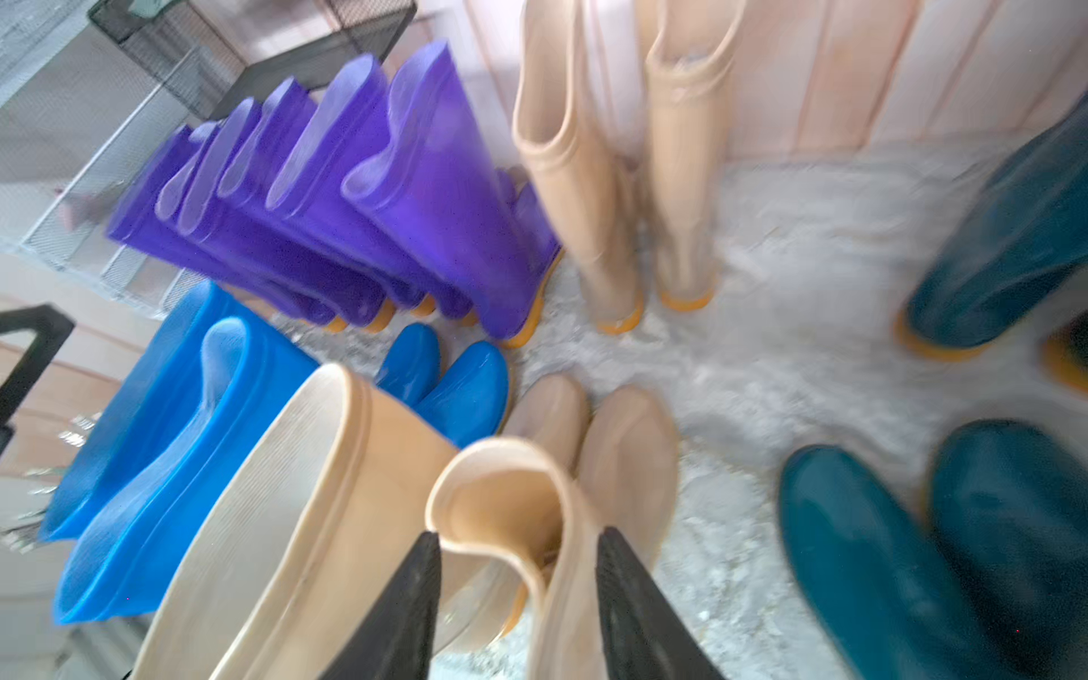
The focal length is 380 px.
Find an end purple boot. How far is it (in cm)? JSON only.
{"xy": [432, 190], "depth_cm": 28.4}
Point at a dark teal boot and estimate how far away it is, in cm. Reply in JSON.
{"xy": [878, 584], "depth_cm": 23.6}
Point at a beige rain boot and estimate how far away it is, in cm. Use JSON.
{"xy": [579, 178], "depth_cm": 23.3}
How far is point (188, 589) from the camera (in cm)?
17.7
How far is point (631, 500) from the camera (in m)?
0.320
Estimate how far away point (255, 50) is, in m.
0.568
